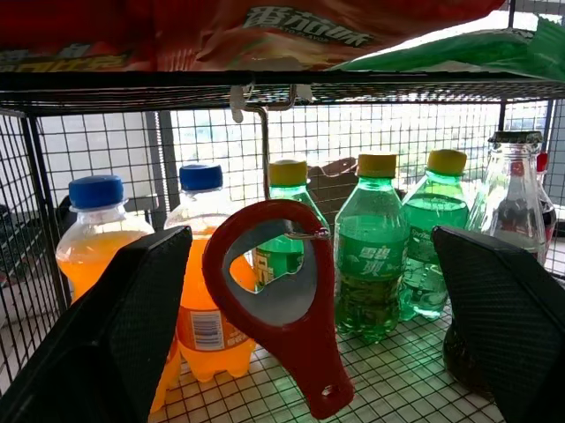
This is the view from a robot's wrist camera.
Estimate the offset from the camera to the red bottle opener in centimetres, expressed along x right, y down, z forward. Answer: (0.6, 5.0, 13.7)
